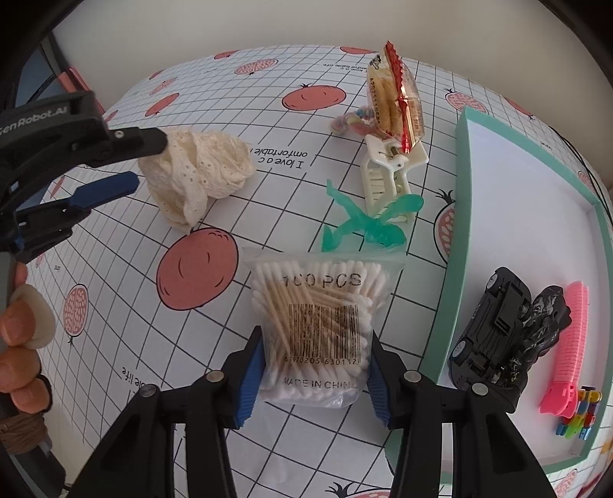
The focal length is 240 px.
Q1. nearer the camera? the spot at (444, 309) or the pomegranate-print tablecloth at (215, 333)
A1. The spot at (444, 309), it seems.

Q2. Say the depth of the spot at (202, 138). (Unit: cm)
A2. Maybe 12.8 cm.

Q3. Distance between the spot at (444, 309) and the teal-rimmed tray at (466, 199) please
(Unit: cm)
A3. ~7.0 cm

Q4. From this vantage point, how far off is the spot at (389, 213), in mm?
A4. Close to 126 mm.

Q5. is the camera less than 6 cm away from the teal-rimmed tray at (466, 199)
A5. no

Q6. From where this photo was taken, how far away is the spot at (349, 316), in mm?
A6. 97 mm.

